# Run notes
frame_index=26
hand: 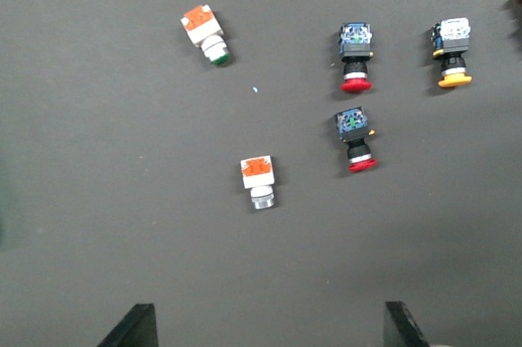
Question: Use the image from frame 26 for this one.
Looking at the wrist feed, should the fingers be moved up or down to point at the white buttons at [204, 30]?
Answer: Up

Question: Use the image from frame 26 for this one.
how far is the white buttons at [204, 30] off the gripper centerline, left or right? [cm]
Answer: 9.7 centimeters to the left

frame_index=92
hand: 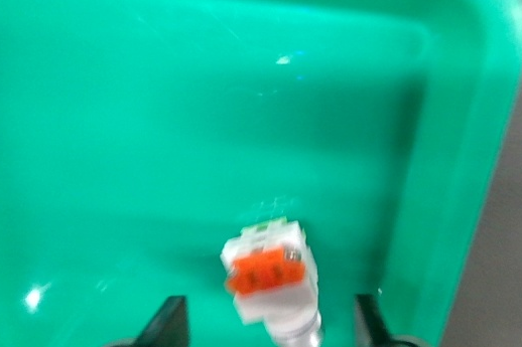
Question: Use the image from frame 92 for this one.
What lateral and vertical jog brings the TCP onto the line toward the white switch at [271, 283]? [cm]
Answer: 0.1 centimeters to the left, 1.6 centimeters up

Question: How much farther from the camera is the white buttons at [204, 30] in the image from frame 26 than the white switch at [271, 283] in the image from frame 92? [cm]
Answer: 28.1 centimeters

